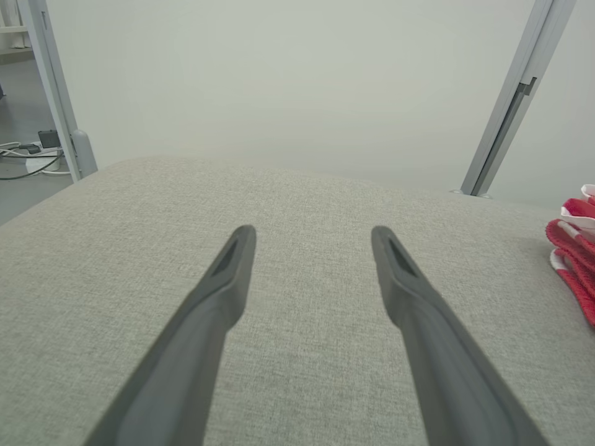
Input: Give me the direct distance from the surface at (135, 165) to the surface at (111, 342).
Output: 30.3 cm
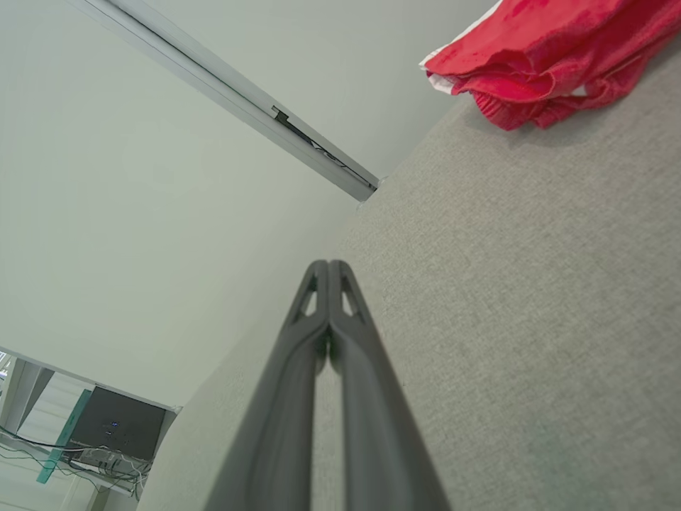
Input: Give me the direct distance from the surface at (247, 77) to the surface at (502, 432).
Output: 63.6 cm
